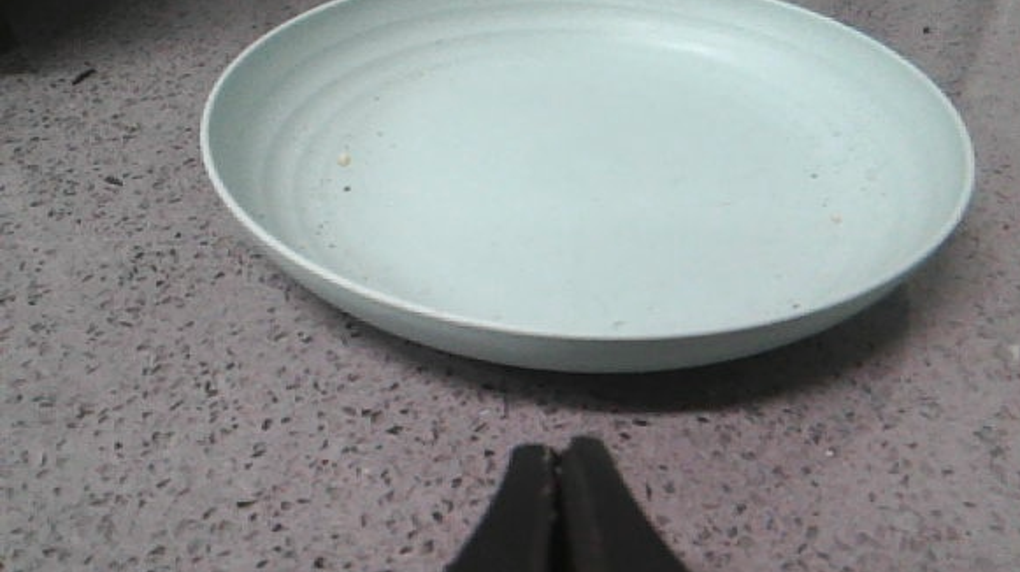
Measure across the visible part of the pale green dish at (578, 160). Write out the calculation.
Physical size ≈ 18.5 cm
Edges: (208, 171), (975, 171)
Size in pixels = 975 - 208 = 767 px
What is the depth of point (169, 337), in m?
0.200
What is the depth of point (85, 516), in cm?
16.1
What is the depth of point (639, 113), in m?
0.285
